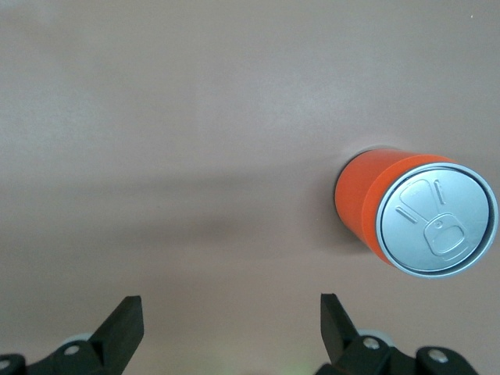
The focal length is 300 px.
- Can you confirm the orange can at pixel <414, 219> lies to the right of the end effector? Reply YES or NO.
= YES.
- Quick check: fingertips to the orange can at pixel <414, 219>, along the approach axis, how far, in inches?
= 9.7
